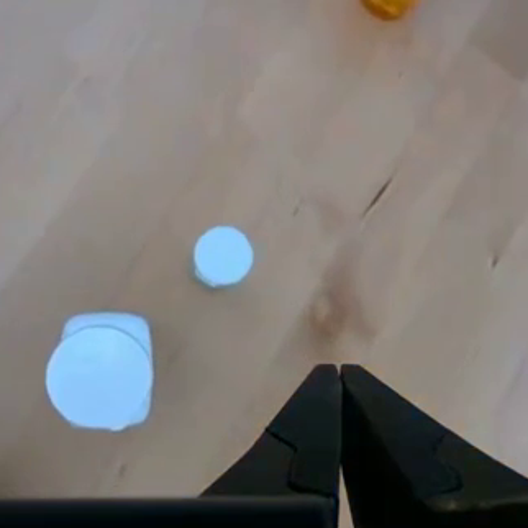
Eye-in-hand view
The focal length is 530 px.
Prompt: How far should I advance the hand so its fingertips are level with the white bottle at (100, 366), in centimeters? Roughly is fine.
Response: 9

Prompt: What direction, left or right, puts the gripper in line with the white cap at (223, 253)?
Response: left

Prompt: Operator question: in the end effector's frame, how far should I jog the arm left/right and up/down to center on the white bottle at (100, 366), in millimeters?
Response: left 82 and down 39

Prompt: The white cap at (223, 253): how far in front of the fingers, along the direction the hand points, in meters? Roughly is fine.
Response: 0.14

